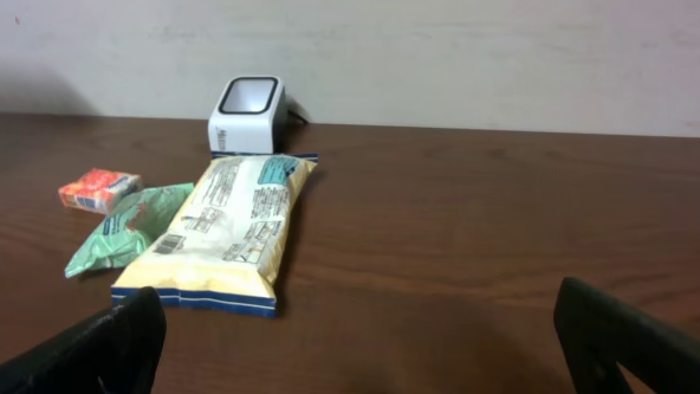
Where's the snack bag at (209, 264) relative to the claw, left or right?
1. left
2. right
1
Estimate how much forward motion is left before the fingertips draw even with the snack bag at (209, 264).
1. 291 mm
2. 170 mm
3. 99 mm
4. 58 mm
2
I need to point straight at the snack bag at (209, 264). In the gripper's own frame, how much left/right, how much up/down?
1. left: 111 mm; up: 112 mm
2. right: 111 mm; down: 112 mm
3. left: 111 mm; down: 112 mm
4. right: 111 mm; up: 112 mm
3
